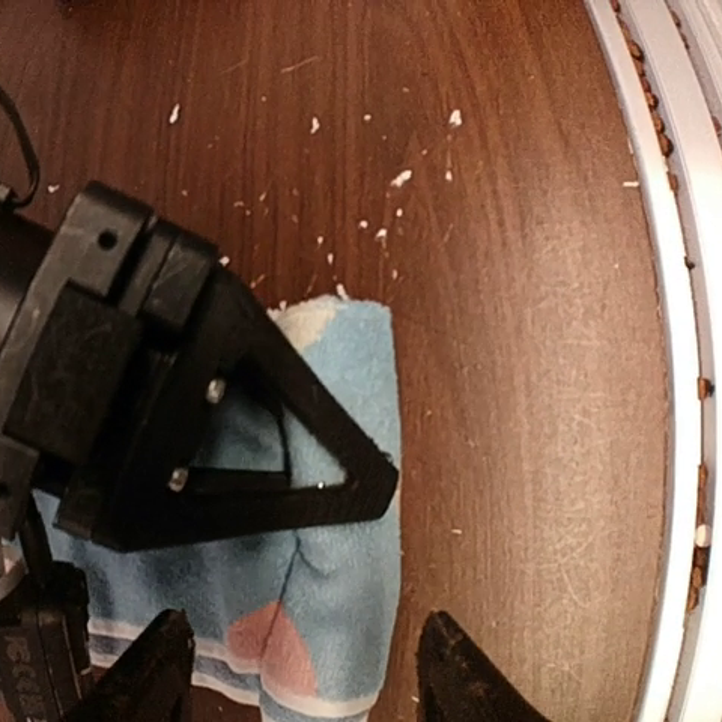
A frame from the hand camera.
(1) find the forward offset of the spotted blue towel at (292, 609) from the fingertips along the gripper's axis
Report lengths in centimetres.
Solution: about 3.7 centimetres
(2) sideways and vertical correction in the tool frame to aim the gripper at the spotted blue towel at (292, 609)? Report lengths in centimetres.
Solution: left: 0.3 centimetres / down: 3.6 centimetres
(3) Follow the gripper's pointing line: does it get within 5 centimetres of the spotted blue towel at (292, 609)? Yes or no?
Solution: yes
